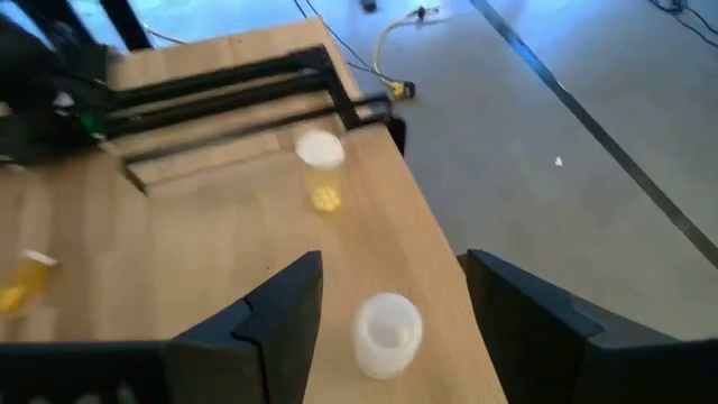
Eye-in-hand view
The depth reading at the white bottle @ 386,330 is 0.167 m.
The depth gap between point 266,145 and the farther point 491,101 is 1.333 m.
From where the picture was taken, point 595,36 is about 2.093 m away.
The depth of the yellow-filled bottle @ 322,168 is 0.219 m.
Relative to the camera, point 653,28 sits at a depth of 2.144 m.
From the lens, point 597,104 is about 1.800 m away.
